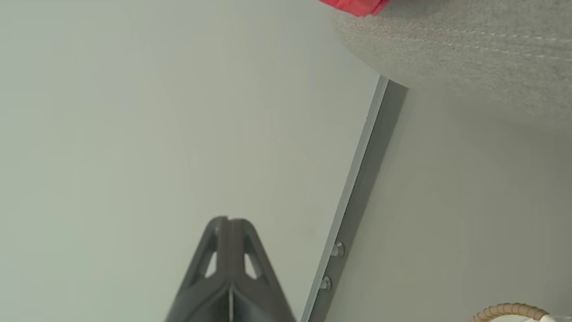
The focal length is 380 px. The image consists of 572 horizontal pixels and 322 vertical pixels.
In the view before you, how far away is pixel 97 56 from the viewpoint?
0.596m

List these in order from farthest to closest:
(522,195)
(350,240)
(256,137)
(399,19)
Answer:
(350,240), (256,137), (522,195), (399,19)

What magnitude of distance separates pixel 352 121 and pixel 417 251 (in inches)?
10.62

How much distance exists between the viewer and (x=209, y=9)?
62.7 cm

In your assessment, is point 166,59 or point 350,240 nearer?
point 166,59

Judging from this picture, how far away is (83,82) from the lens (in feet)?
1.968

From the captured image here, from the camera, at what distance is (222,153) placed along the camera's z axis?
0.702 meters

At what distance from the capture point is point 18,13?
0.544 m

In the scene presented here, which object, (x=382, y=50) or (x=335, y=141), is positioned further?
(x=335, y=141)

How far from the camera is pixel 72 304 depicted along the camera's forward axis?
701 millimetres

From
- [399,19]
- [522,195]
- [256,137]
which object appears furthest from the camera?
[256,137]

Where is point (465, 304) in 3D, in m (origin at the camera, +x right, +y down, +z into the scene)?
(0.280, 0.225, 0.613)

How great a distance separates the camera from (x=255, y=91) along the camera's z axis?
68.5 centimetres

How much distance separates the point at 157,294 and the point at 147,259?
0.092 meters

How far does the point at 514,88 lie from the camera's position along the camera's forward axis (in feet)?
0.752

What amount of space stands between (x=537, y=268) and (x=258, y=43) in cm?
51.7

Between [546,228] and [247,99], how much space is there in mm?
470

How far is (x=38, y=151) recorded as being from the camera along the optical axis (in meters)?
0.603

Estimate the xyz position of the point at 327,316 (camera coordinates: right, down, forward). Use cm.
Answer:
(11.3, 40.2, 96.7)

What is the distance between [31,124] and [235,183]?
371 mm

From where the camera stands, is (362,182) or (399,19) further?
(362,182)

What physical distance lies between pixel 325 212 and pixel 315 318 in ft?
0.948

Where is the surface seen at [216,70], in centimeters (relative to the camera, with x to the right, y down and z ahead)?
(-11.6, -15.0, 65.7)
